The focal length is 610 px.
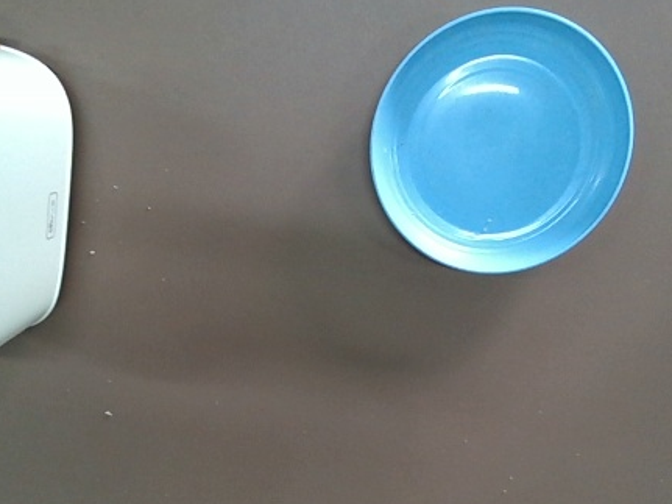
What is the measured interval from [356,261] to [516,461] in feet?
0.819

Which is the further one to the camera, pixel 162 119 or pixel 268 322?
pixel 268 322

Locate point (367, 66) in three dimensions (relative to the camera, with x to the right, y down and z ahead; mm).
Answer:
(24, -144, 486)

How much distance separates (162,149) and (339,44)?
0.165 metres

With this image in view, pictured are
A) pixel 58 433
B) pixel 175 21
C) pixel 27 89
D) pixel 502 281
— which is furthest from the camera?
pixel 58 433

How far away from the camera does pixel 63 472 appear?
577 millimetres

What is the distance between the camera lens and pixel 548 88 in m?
0.482

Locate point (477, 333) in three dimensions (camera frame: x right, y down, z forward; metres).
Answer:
(0.125, 0.072, 0.536)

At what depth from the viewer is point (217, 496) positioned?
0.581m

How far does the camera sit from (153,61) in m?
0.487

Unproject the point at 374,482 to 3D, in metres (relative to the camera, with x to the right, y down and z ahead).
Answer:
(0.038, 0.225, 0.574)

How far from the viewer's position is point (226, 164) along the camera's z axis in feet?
1.657

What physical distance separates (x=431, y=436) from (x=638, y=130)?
1.035 ft

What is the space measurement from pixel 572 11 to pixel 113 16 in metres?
0.352

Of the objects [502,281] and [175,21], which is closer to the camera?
[175,21]

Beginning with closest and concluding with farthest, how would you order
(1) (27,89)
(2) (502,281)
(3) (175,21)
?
(1) (27,89) → (3) (175,21) → (2) (502,281)

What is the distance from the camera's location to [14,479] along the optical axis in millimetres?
580

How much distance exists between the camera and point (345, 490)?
0.577m

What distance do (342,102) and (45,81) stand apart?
8.91 inches

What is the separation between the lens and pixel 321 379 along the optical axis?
0.549m

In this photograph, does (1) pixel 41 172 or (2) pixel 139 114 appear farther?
(2) pixel 139 114

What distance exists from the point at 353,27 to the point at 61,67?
0.770 ft

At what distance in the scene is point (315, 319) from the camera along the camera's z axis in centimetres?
53.5
